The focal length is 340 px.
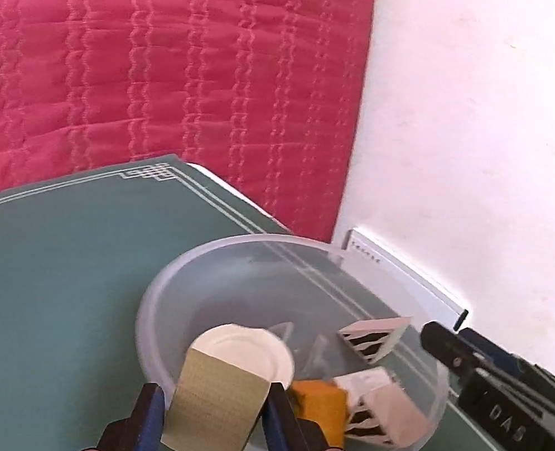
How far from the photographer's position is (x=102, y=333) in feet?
0.722

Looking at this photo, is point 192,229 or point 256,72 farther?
point 256,72

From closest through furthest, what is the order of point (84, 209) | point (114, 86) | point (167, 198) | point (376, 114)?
point (84, 209) < point (167, 198) < point (114, 86) < point (376, 114)

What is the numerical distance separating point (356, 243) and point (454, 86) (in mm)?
522

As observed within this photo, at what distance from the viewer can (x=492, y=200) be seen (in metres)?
0.666

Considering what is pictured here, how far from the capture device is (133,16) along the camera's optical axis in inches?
17.06

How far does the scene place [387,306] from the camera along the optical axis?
0.293 meters

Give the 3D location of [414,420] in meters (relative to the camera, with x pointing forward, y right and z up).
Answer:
(0.158, 0.081, -0.101)

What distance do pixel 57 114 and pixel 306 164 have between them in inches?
21.65

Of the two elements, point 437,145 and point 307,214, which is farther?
point 307,214

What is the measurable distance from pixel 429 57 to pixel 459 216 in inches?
15.09

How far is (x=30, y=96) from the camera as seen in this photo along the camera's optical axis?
384 mm

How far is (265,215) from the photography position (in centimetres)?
43.5

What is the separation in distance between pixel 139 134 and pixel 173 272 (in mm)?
374

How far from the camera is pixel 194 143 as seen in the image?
0.606m

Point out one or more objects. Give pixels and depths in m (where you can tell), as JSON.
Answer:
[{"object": "tan flat block", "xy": [213, 406], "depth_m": 0.098}, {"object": "orange block", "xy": [319, 406], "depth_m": 0.176}, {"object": "clear plastic bowl", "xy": [158, 301]}, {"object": "red quilted bed", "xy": [46, 50], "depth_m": 0.371}, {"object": "white lid", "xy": [252, 350], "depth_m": 0.208}]

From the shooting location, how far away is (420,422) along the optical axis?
0.514ft

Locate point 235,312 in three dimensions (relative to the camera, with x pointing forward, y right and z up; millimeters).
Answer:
(264, -33, -69)
